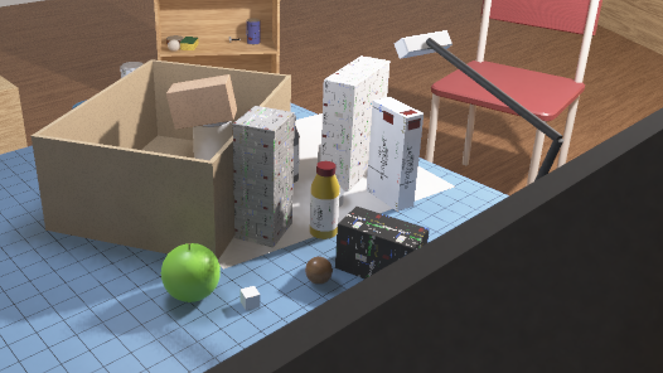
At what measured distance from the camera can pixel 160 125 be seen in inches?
55.06

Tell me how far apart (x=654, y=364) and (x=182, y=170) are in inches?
26.15

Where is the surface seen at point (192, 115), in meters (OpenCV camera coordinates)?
(-0.255, -0.130, 1.204)

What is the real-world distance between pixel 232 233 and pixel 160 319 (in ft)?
0.71

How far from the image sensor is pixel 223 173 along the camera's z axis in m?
0.99

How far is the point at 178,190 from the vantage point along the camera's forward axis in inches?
38.51

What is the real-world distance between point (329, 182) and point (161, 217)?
0.26 metres

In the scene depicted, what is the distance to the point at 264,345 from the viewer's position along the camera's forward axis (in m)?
0.32

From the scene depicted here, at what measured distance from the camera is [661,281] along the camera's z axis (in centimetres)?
75.8

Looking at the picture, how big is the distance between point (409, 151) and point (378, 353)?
78.9 cm

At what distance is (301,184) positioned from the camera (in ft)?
4.12

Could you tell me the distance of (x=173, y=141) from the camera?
1388mm

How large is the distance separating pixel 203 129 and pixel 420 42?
1.469ft

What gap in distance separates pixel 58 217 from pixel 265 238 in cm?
33.5

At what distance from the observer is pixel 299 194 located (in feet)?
4.01

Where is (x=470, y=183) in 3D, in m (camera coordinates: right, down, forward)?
(0.260, -0.007, 1.294)

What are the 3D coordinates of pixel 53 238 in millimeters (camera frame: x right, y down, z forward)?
(-447, 85, 1057)

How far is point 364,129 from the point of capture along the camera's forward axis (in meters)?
1.24
